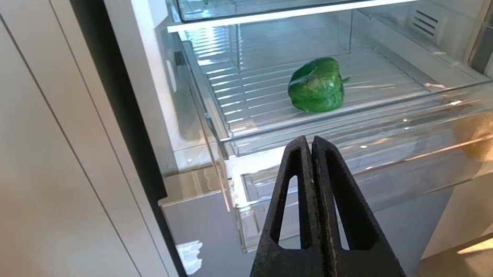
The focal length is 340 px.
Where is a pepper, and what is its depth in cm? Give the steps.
Pixel: (316, 81)
Edges: (291, 76), (344, 91)
Size in pixels = sqrt((344 - 291)^2 + (91 - 76)^2) = 55 px
Real size ≈ 8.4 cm
Depth = focal length * real size / size in pixels = 340 * 8.4 / 55 = 51.9 cm
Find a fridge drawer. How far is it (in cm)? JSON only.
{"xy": [398, 85], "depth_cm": 63.6}
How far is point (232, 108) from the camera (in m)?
0.569
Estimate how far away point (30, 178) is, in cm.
49.4
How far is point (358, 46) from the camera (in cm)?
73.9
